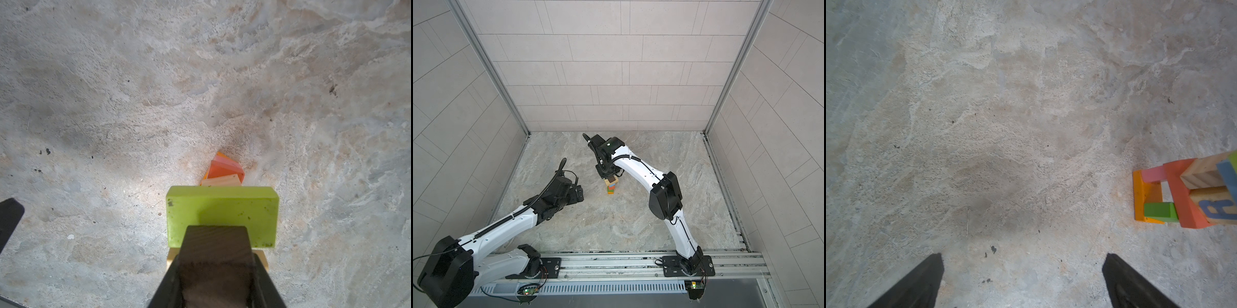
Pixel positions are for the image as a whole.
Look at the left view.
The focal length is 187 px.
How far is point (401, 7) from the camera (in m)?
0.19
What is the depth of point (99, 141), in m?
0.21
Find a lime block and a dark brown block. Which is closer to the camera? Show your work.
Lime block: pixel (222, 209), depth ≈ 9.9 cm
Dark brown block: pixel (216, 255), depth ≈ 7.9 cm
Compare the depths: 7.9 < 9.9
Closer to the camera: dark brown block
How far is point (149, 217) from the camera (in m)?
0.23
